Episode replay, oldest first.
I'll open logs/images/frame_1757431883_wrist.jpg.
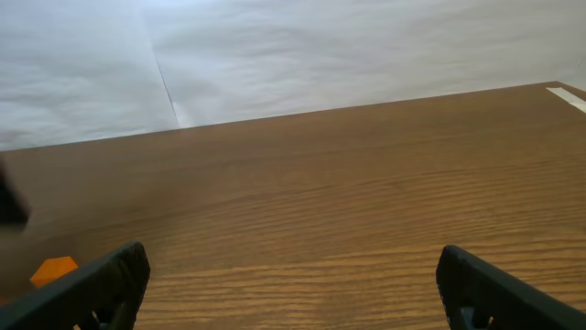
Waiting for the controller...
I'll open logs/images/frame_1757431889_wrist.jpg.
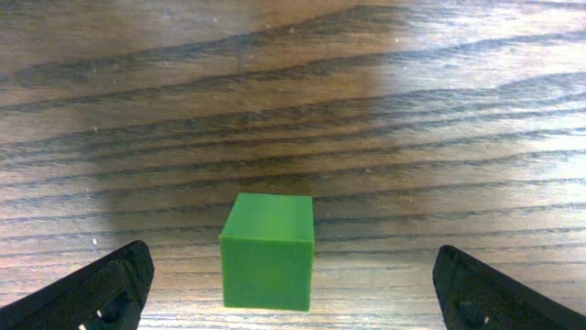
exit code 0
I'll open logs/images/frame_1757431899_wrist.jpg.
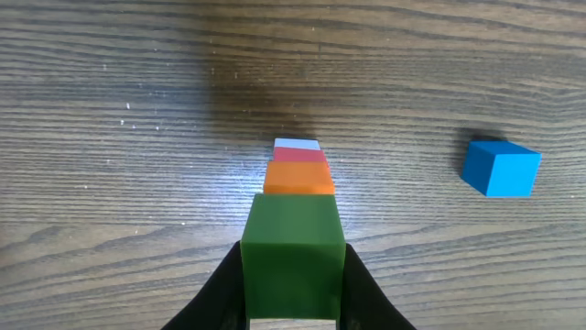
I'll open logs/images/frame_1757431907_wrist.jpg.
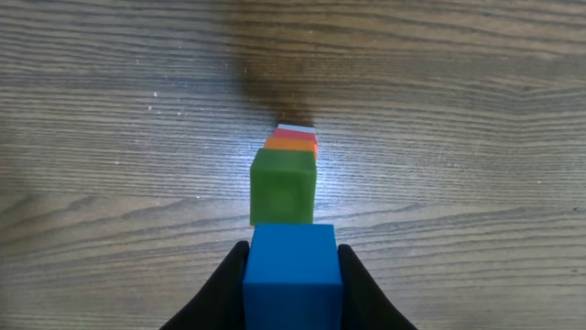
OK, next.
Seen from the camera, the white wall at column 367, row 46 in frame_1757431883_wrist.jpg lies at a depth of 56.4 cm.
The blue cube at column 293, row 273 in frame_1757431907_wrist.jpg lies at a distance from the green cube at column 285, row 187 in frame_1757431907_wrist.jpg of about 5.0 cm.
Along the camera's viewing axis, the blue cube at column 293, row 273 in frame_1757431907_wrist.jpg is 7.8 cm out.
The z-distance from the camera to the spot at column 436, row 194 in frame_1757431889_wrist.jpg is 10.4 cm.
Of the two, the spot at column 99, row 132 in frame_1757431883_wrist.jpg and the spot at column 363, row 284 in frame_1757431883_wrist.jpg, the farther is the spot at column 99, row 132 in frame_1757431883_wrist.jpg.
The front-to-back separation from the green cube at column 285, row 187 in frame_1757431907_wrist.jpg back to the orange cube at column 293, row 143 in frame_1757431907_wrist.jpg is 3.0 cm.
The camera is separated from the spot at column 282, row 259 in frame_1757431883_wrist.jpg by 31.5 cm.
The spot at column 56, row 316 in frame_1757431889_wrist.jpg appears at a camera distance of 6.2 cm.
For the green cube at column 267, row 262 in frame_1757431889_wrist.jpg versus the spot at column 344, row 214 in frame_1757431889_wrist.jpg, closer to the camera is the green cube at column 267, row 262 in frame_1757431889_wrist.jpg.
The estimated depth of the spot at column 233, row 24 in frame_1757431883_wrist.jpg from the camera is 53.4 cm.
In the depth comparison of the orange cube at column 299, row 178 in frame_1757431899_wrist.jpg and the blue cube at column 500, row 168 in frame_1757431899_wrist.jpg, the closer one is the orange cube.
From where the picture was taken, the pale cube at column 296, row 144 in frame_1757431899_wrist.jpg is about 16.5 cm away.
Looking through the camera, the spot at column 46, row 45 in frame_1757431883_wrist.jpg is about 54.2 cm away.
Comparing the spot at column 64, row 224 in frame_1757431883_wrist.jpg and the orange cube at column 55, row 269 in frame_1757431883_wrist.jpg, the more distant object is the spot at column 64, row 224 in frame_1757431883_wrist.jpg.
